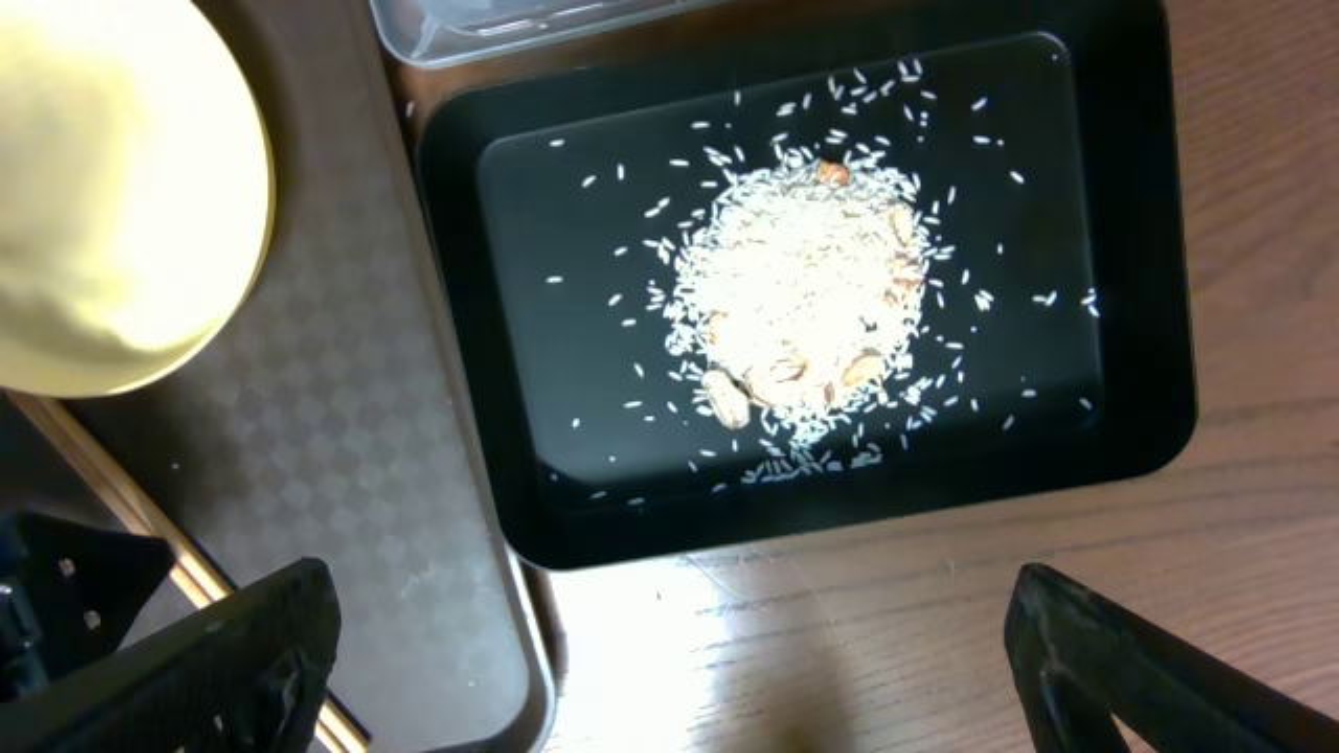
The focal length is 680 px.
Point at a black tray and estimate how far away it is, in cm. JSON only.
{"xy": [1068, 63], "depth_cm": 27.1}
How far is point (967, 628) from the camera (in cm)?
31.2
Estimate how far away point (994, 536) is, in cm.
30.6
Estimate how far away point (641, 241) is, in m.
0.29
